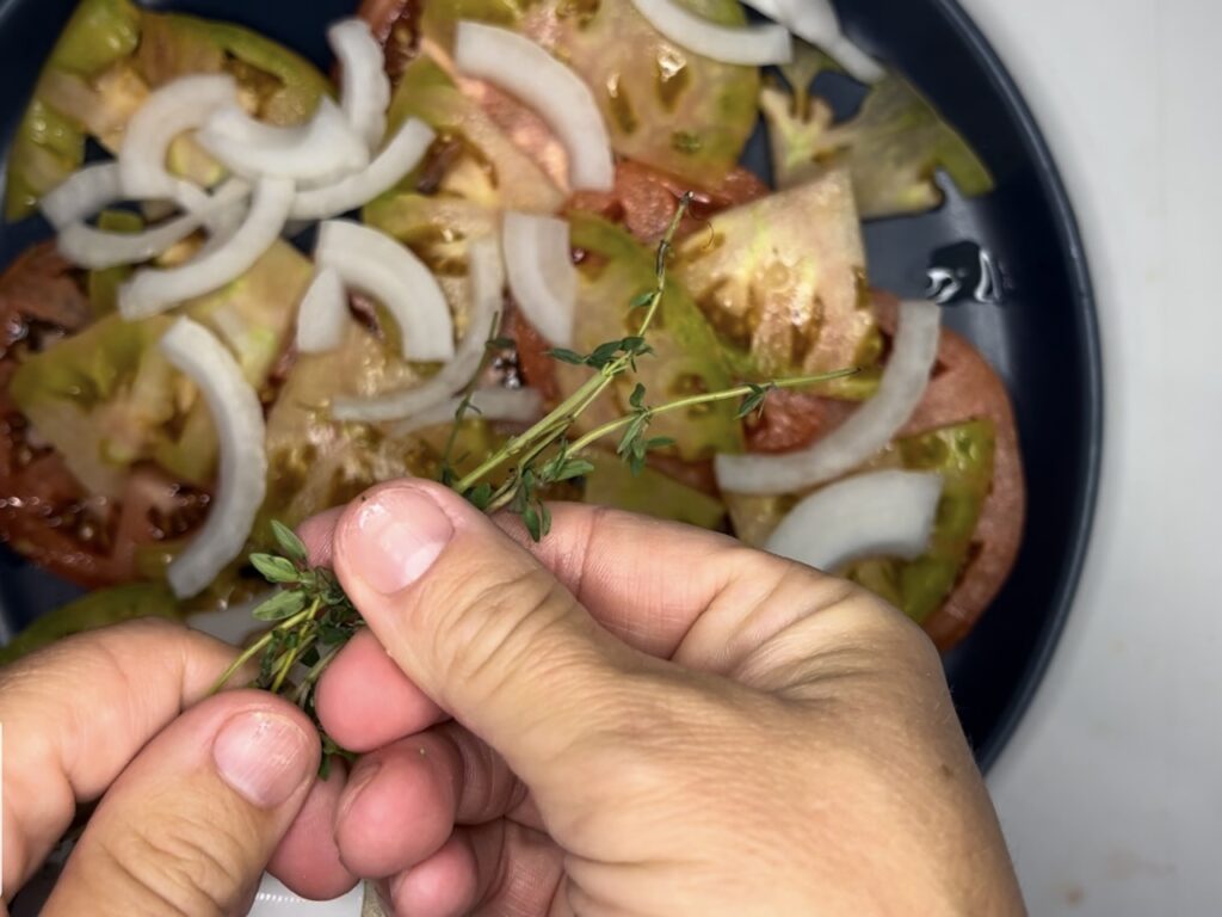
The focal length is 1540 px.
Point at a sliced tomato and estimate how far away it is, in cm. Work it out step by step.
Pixel: (933, 412)
Opposite edges: (875, 295), (1012, 566)
Apparent size = √((1012 - 875)² + (566 - 295)²) = 304 px
Actual size ≈ 6.5 cm
Depth = focal length × actual size / apparent size = 1540 × 6.5 / 304 = 32.9 cm
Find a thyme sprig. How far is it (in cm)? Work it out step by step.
Pixel: (517, 492)
Opposite edges: (218, 682), (855, 369)
Apparent size = √((855 - 218)² + (682 - 369)²) = 710 px
Actual size ≈ 10.0 cm
Depth = focal length × actual size / apparent size = 1540 × 10.0 / 710 = 21.7 cm
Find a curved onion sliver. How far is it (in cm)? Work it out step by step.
Pixel: (234, 455)
Opposite edges: (204, 327), (207, 588)
Apparent size = √((207 - 204)² + (588 - 327)²) = 261 px
Actual size ≈ 5.4 cm
Depth = focal length × actual size / apparent size = 1540 × 5.4 / 261 = 31.9 cm
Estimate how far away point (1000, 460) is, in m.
0.330
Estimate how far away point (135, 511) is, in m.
0.330
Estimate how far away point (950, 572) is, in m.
0.328
